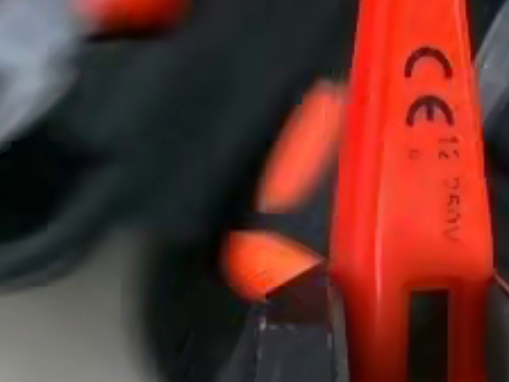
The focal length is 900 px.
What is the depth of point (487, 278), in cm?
9.4
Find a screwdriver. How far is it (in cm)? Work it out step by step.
Position in the image: (412, 260)
Edges: (332, 231), (489, 231)
Apparent span = 489 - 332 = 157 px
True span ≈ 1.6 cm
Distance from the camera = focal length × true span / apparent span = 900 × 1.6 / 157 = 9.2 cm
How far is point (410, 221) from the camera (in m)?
0.091
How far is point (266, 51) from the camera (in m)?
0.178
